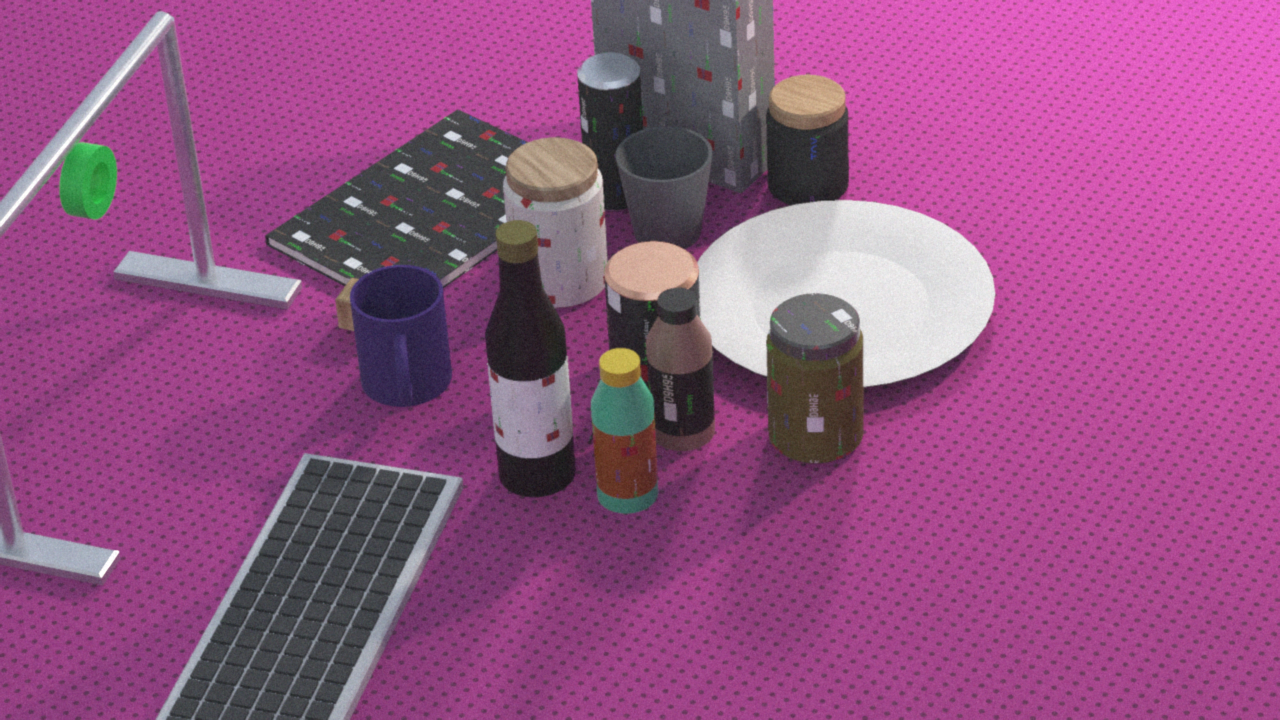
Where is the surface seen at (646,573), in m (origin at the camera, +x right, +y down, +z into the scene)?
(0.005, 0.159, 2.244)

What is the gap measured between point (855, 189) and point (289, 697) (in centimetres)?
75.1

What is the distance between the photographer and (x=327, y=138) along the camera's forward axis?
2708 millimetres

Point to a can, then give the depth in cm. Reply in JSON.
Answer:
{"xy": [609, 115], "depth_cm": 253.3}

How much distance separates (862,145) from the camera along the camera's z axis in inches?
104.81

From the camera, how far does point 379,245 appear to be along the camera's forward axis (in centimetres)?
256.0

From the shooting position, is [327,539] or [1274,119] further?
[1274,119]

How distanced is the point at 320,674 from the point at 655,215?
560 millimetres

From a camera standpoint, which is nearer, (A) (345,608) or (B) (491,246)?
(A) (345,608)

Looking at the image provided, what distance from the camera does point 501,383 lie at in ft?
7.394

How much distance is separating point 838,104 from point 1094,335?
297 millimetres

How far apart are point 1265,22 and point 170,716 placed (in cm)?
125.6

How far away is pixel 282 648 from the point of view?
7.145ft

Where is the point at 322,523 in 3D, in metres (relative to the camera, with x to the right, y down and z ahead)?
(-0.240, 0.124, 2.281)

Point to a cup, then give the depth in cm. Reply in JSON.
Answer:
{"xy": [665, 183], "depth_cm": 249.3}

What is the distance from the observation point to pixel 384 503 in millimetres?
2296

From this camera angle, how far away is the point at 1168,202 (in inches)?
101.42

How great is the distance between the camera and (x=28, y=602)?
225.0cm

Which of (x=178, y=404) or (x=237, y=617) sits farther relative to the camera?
(x=178, y=404)
